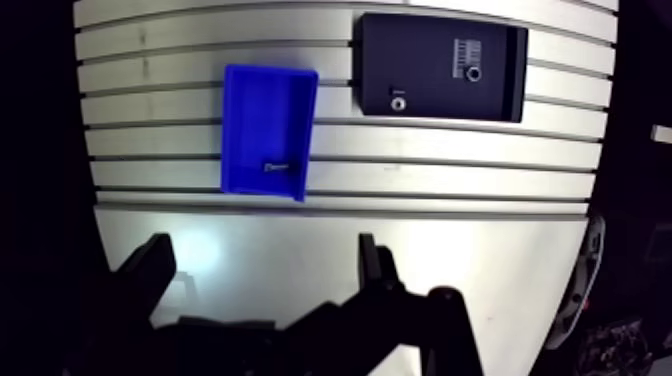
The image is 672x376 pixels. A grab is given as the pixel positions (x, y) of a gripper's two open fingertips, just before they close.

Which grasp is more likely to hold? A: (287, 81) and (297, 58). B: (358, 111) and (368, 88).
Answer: A

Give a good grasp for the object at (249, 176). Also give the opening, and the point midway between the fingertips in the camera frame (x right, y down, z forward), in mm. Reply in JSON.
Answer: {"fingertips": [[217, 125], [248, 131]], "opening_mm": 40, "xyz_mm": [-118, -83, 442]}

